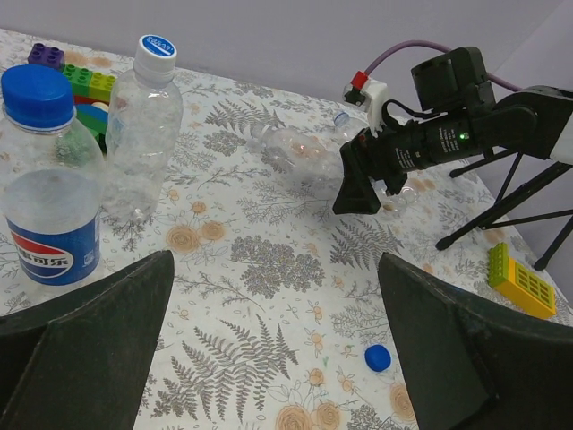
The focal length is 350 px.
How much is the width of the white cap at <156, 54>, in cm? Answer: 2.9 cm.
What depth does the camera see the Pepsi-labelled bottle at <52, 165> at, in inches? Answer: 7.7 in.
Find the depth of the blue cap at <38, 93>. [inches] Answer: 6.7 in.
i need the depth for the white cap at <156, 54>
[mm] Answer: 267 mm.
